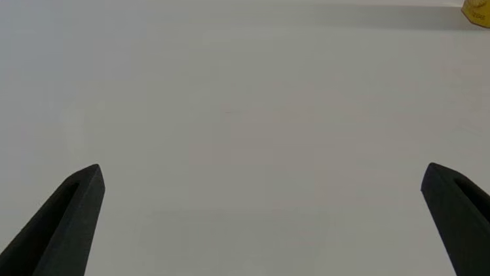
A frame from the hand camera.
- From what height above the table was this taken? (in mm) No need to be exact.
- 177 millimetres.
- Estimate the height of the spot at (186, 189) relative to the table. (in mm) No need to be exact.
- 0 millimetres.
